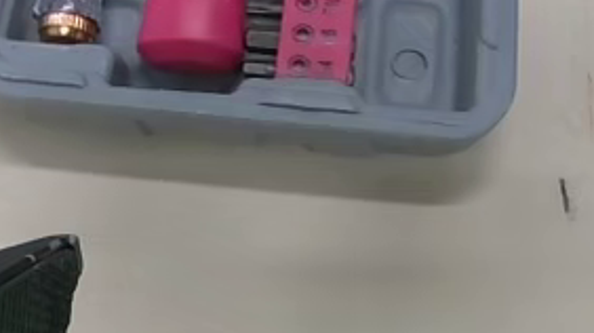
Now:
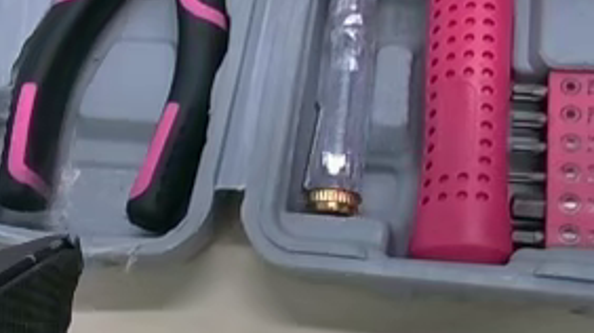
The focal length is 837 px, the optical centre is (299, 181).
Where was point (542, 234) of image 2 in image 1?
[273, 65]
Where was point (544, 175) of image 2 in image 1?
[281, 7]
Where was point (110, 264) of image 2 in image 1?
out of view
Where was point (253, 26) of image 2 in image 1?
out of view
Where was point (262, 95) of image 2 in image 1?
out of view
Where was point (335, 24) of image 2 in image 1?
out of view
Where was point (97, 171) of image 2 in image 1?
out of view
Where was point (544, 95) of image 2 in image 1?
out of view
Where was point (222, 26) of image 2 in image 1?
out of view
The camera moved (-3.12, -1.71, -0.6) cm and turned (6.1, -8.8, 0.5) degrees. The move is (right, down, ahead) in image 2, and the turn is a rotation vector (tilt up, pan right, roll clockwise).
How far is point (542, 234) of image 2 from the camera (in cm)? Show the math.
Match in image 1: (273, 65)
Lens distortion: small
Without the rotation = (273, 65) rotated by (-6.1, 8.8, -0.5) degrees = (401, 154)
Shift in x = 401 - 542 = -141 px
Pixels from centre = 401 - 299 = 102 px
Depth = (focal length * move right - pixels from centre * move ahead) / shift = (837 * (-3.12) - 102 * (-0.6)) / (-141) = (-2611.44 - (-61.2)) / (-141) = -2550.24 / (-141) = 18.1 cm
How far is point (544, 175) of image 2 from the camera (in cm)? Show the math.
Match in image 1: (281, 7)
Lens distortion: small
Without the rotation = (281, 7) rotated by (-6.1, 8.8, -0.5) degrees = (408, 97)
Shift in x = 408 - 544 = -136 px
Pixels from centre = 408 - 299 = 109 px
Depth = (focal length * move right - pixels from centre * move ahead) / shift = (837 * (-3.12) - 109 * (-0.6)) / (-136) = (-2611.44 - (-65.4)) / (-136) = -2546.04 / (-136) = 18.7 cm
